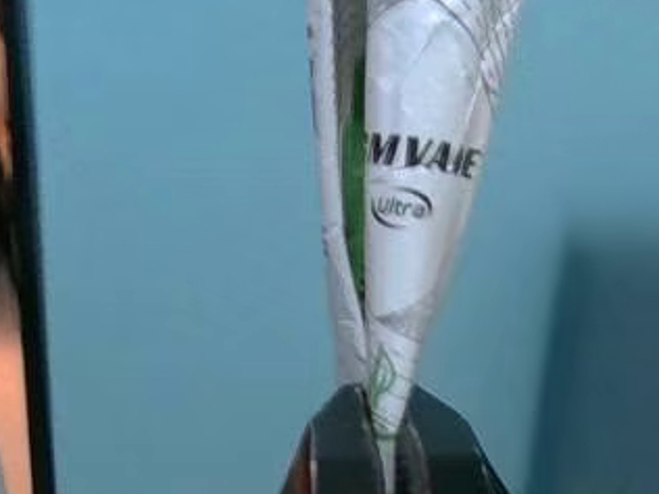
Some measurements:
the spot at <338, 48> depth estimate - 10cm.
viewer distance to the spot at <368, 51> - 10cm.
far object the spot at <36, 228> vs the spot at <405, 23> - The spot at <36, 228>.
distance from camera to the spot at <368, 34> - 10cm.
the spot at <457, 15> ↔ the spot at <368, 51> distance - 1cm.
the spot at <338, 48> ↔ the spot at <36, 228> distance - 69cm.
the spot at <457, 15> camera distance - 10cm.
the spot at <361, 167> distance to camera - 10cm.
